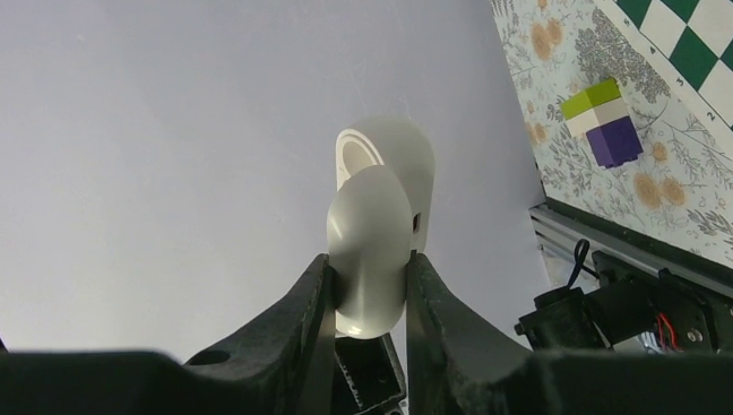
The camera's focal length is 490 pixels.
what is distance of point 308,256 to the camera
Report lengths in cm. Maybe 84.0cm.
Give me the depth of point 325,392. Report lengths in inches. Around 4.3in.
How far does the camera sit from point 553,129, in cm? 64.1cm from the camera.
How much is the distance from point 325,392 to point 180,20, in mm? The distance is about 763mm.
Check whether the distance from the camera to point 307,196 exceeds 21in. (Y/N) Y
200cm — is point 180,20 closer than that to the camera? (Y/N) Y
